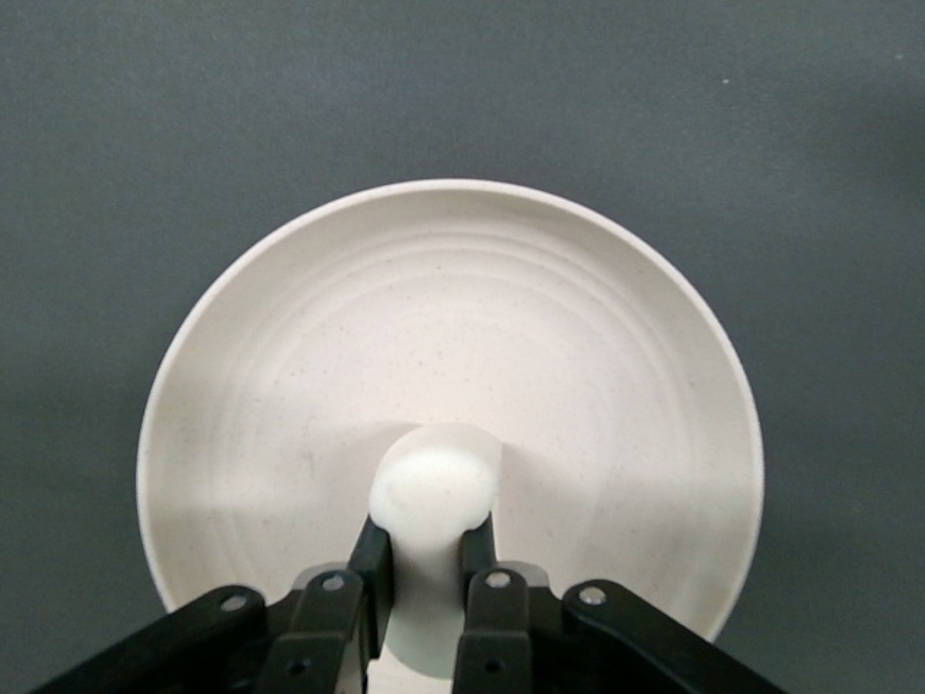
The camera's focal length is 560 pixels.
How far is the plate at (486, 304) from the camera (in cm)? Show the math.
Physical span ≈ 19.2 cm
Opposite edges: (154, 385), (757, 417)
Span in the image = √((757 - 154)² + (417 - 385)²) = 604 px
Depth = focal length · physical span / span in the image = 560 · 19.2 / 604 = 17.8 cm
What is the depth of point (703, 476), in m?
0.19
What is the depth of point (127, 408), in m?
0.20
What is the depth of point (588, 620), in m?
0.10
